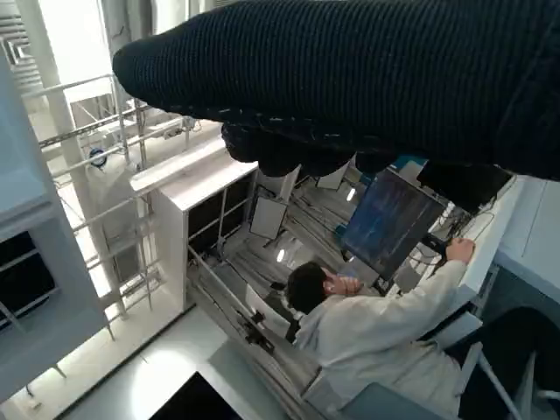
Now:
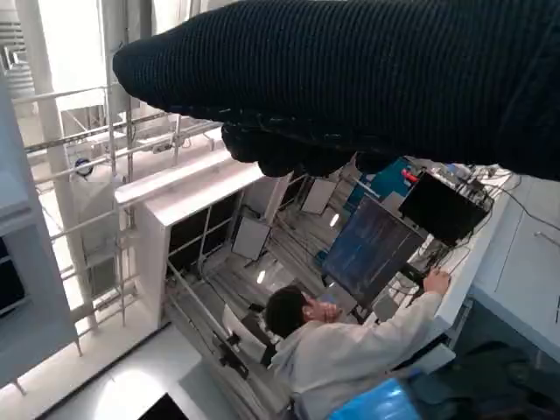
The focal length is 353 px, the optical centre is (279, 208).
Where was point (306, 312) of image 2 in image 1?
[327, 288]
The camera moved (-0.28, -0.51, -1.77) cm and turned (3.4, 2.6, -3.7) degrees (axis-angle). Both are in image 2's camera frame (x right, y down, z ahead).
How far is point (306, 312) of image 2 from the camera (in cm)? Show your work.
Same point in image 1: (327, 288)
Lens distortion: small
Without the rotation = (327, 288) rotated by (-3.4, -2.6, 3.7) degrees = (305, 312)
Disparity in x = 305 - 306 = -1 px, too small to triangulate
Depth by eye ≈ 135.7 cm
